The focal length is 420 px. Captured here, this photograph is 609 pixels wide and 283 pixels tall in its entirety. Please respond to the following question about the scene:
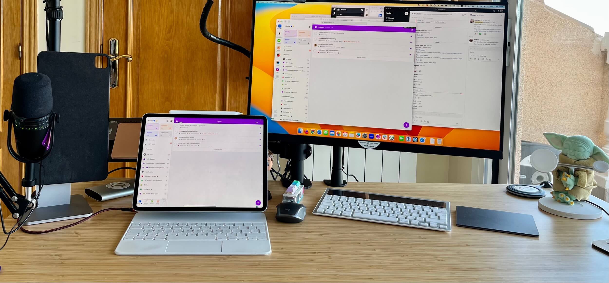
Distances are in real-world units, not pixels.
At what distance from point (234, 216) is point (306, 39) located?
48 centimetres

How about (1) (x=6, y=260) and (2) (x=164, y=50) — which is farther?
(2) (x=164, y=50)

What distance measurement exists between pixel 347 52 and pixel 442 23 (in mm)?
236

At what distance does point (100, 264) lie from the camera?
668mm

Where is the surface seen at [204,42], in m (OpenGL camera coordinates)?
(-0.52, 0.51, -2.15)

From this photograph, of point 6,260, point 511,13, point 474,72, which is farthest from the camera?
point 511,13

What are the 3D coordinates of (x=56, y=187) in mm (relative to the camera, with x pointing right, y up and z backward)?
(-542, -100, -913)

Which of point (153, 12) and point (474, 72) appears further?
point (153, 12)

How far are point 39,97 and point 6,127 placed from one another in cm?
149

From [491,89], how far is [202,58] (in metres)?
1.55

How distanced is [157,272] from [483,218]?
68 centimetres

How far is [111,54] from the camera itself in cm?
214

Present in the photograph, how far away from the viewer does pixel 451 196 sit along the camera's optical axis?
3.57 ft

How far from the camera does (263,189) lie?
0.89 m

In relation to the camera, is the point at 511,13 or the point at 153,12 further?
the point at 153,12

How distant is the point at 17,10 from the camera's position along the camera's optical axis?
1.94m

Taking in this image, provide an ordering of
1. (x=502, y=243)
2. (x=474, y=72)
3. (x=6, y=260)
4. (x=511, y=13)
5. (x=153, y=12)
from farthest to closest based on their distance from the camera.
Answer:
(x=153, y=12) → (x=511, y=13) → (x=474, y=72) → (x=502, y=243) → (x=6, y=260)

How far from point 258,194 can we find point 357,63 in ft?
1.34

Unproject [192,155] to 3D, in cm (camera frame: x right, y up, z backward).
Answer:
(-24, -3, -90)

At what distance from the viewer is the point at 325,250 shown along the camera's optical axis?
0.74 meters

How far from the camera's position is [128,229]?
80 cm

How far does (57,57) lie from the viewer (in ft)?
2.92

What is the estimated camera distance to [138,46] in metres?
2.15
